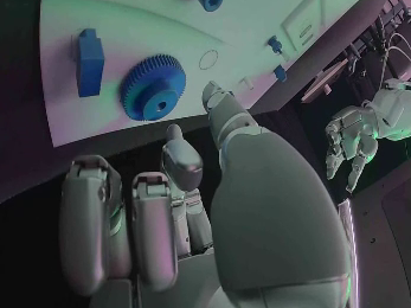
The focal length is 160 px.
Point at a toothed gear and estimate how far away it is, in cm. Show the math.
Pixel: (152, 88)
Edges: (152, 57), (152, 120)
Size in pixels = 120 - 57 = 63 px
Actual size ≈ 4.6 cm
Distance = focal length · actual size / size in pixels = 160 · 4.6 / 63 = 11.7 cm
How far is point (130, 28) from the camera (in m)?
0.08
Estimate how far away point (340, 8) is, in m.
0.18
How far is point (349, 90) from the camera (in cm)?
183.4
